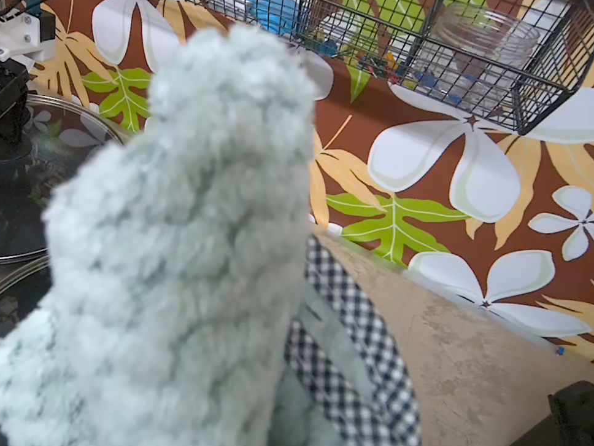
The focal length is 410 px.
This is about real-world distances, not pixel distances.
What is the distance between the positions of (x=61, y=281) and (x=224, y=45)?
0.129ft

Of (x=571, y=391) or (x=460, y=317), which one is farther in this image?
(x=460, y=317)

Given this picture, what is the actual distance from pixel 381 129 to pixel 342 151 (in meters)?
0.063

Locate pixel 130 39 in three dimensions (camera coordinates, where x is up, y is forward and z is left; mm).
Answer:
(290, 648, 279)

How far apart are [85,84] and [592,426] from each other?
817mm

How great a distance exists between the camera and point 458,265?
2.300 ft

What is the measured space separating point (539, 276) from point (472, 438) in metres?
0.251

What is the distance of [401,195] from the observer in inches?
26.20

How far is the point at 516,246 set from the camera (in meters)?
0.660

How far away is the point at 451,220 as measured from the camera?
0.664 metres

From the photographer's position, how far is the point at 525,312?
0.710 m

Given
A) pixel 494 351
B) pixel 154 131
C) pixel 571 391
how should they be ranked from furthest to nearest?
pixel 494 351, pixel 571 391, pixel 154 131

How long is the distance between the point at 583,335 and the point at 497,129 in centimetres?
31.5

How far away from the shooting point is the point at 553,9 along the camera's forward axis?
1.620ft

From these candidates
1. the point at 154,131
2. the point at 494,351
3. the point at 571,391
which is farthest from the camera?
the point at 494,351

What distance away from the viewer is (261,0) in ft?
1.494

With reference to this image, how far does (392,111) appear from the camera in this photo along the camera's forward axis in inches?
23.86

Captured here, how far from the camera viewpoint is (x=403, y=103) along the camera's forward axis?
59.6 cm

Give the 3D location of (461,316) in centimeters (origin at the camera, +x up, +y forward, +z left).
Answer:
(-12.1, 66.3, -21.6)

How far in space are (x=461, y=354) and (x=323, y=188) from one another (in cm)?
27.9

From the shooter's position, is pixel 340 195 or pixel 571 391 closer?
pixel 571 391

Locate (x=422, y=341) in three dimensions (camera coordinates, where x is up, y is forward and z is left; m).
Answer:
(-0.143, 0.603, -0.152)
